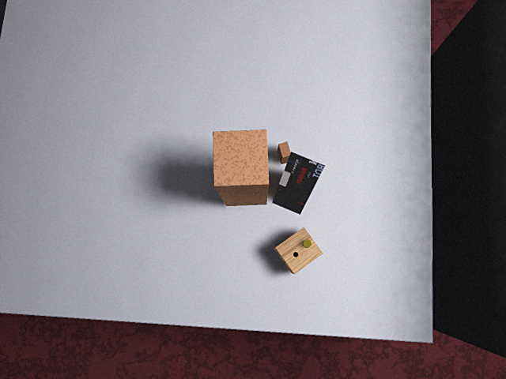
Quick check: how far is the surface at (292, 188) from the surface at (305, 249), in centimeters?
12.2

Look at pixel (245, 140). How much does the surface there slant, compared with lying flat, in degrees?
0

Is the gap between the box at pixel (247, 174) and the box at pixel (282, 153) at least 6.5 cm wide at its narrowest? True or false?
false

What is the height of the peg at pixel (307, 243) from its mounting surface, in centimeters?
1.2

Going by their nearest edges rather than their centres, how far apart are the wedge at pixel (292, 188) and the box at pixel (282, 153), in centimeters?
1.7

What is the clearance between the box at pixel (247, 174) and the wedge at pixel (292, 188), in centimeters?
1.2

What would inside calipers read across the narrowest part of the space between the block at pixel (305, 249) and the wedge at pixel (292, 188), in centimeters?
3.2

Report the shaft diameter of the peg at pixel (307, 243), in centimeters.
1.5

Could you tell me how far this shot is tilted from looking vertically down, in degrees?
10

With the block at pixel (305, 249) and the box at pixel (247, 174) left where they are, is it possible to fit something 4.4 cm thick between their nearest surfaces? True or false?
true

